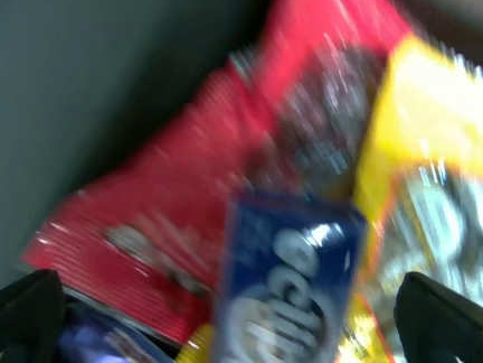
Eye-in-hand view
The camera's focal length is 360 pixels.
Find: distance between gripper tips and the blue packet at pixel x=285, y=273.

21 millimeters

